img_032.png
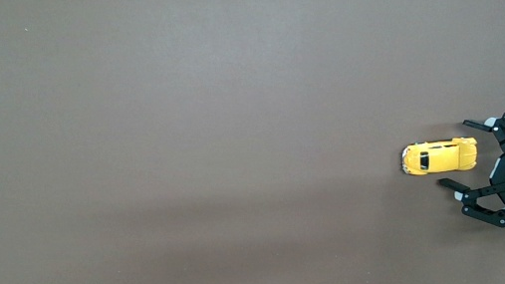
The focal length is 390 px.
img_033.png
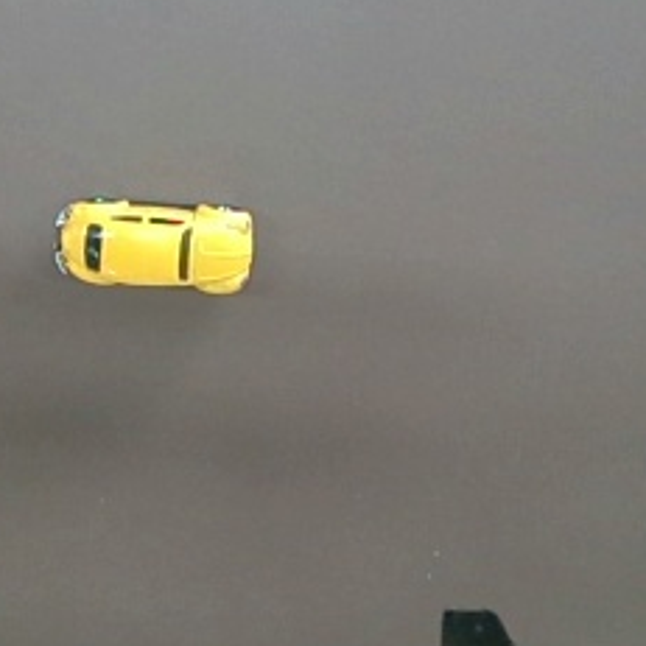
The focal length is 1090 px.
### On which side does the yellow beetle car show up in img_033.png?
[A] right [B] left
B

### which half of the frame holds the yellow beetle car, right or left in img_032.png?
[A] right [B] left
A

